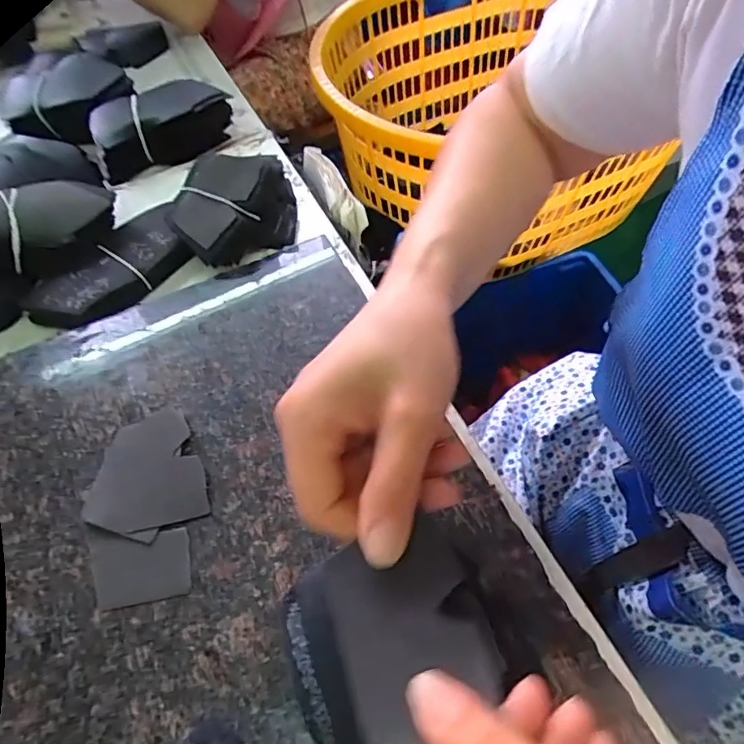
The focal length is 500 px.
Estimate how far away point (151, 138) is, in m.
0.537
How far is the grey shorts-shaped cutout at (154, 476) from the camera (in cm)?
32.2
